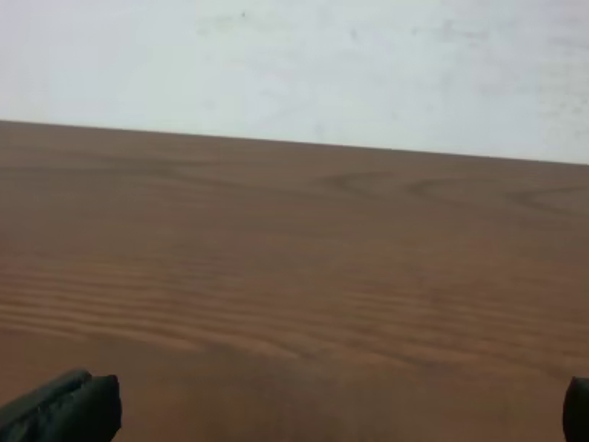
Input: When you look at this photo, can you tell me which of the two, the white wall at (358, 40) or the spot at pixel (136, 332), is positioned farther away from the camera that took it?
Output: The white wall at (358, 40).
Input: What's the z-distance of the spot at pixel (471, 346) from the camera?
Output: 12.7 inches.
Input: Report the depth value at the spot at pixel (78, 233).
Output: 17.4 inches.
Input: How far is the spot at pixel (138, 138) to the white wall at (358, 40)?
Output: 11.3 inches.
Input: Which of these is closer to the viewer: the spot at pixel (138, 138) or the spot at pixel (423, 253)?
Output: The spot at pixel (423, 253).
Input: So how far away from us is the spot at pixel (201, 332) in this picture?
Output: 13.4 inches.
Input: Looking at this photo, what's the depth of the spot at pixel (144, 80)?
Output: 24.2 inches.
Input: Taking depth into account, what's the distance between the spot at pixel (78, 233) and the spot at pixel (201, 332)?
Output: 6.7 inches.
